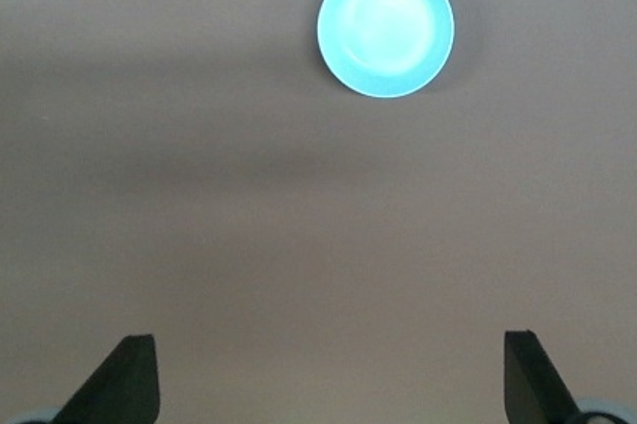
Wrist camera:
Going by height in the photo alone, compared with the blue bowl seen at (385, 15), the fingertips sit lower.
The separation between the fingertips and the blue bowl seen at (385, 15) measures 41.9 cm.
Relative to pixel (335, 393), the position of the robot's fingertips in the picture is higher.
